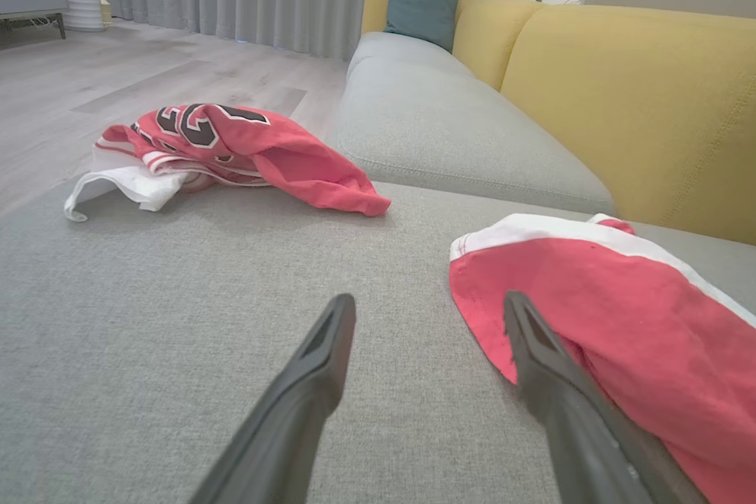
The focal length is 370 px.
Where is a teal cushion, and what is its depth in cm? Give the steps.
Pixel: (423, 11)
Edge pixels: (387, 6), (454, 16)
Size in the image = √((454 − 387)² + (16 − 6)²) = 68 px
Actual size ≈ 44.1 cm
Depth = focal length × actual size / size in the image = 370 × 44.1 / 68 = 240.0 cm
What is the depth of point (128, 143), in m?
0.30
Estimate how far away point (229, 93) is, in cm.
184.1
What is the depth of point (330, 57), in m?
3.33
